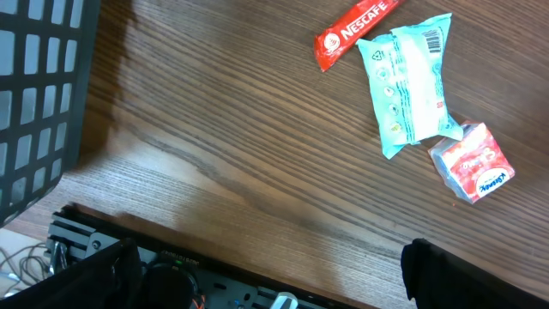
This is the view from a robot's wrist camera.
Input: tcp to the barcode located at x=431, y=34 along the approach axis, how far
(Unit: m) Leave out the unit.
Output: 0.197
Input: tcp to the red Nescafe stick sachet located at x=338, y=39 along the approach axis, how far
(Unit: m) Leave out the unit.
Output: 0.220
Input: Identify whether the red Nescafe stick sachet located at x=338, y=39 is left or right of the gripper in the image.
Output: right
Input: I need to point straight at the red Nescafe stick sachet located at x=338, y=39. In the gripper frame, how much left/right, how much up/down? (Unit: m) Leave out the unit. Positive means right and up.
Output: (0.061, 0.054)
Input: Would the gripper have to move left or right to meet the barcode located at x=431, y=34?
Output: right
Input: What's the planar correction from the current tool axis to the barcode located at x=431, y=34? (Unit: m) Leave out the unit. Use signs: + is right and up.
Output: (0.139, 0.060)
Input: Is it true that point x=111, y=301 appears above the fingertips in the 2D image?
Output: no
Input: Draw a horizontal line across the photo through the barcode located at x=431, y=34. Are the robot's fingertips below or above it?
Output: below
